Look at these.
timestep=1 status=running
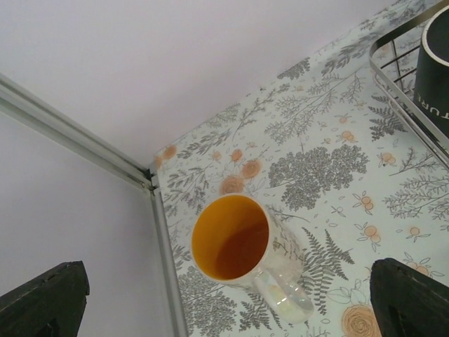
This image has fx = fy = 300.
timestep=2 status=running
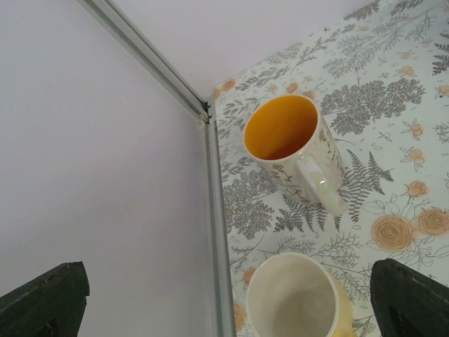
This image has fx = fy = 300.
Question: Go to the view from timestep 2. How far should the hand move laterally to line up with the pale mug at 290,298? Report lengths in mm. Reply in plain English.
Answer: For the fingers to line up with the pale mug at 290,298, the hand should shift 72 mm to the right.

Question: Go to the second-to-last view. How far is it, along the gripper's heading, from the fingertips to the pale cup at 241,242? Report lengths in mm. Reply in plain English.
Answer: Along the tool axis, the pale cup at 241,242 sits beyond the tool tip by 230 mm.

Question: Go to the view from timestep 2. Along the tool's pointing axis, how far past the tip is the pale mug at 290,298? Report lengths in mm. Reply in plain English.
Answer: The forward offset of the pale mug at 290,298 from the gripper's fingertips along the approach axis is 166 mm.

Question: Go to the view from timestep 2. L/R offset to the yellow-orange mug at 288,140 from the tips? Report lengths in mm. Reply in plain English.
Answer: Seen from the wrist camera, the yellow-orange mug at 288,140 is offset from the fingertips by 81 mm to the right.

